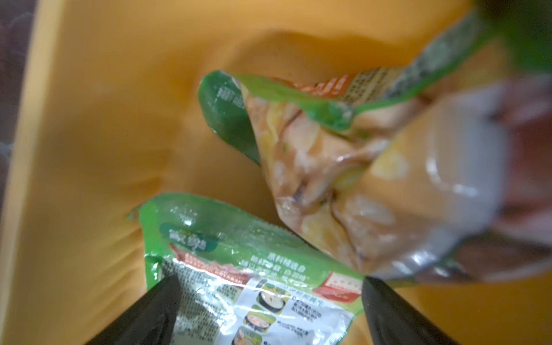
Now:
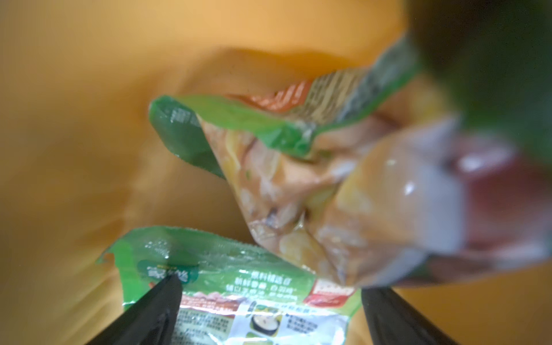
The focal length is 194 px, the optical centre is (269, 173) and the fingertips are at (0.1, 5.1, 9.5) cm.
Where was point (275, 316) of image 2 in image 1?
[282, 297]
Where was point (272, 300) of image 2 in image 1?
[282, 282]
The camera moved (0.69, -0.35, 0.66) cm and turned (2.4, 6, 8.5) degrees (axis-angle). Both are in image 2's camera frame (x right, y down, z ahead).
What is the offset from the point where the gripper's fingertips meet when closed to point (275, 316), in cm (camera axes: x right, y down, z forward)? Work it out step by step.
Same point in image 1: (282, 297)
Lens distortion: small, but non-square pixels can throw off triangulation
Estimated depth ≈ 11.1 cm
Right of the camera ≈ 0.3 cm
Down from the camera ≈ 7.6 cm
From the fingertips = (right, down, depth) - fingertips = (0.3, 7.6, 11.1) - (0.1, 5.1, 9.5) = (0.2, 2.5, 1.6) cm
Between the fingers? no
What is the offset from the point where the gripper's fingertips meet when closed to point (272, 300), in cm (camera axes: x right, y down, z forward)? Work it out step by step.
Same point in image 1: (282, 282)
Lens distortion: small, but non-square pixels can throw off triangulation
Estimated depth ≈ 10.3 cm
Right of the camera ≈ 0.1 cm
Down from the camera ≈ 6.3 cm
From the fingertips = (right, down, depth) - fingertips = (0.1, 6.3, 10.3) - (0.1, 5.1, 9.5) = (0.0, 1.2, 0.8) cm
Between the fingers? maybe
